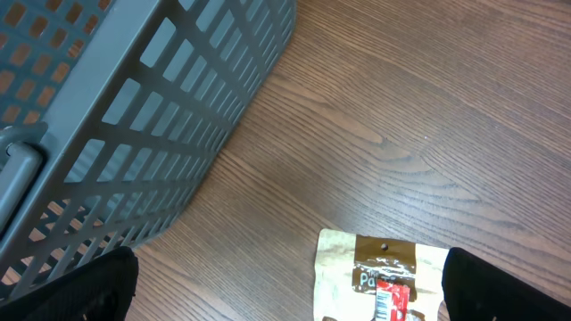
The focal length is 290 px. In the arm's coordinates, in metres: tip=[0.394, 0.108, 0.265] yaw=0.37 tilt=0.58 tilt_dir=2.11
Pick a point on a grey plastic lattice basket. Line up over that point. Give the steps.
Grey plastic lattice basket: pixel (137, 72)
Going straight down, the gripper lands at: (309, 211)
Gap right in the picture ≈ -0.078 m
Gap up in the picture ≈ 0.083 m
Picture right, in the arm's axes = (cos(yaw), sin(yaw)) = (cos(0.37), sin(0.37)) = (0.932, 0.362)
Picture up, in the arm's axes = (-sin(yaw), cos(yaw)) = (-0.362, 0.932)
Move = gap right · picture right + gap up · picture up = -0.078 · (0.932, 0.362) + 0.083 · (-0.362, 0.932) = (-0.103, 0.049) m
Goal = tip + move = (0.394, 0.108) + (-0.103, 0.049) = (0.291, 0.157) m
Length of the move = √((-0.103)² + 0.049²) = 0.114 m
Lined up before moving (within 0.02 m)? 0.114 ≥ 0.02, so no
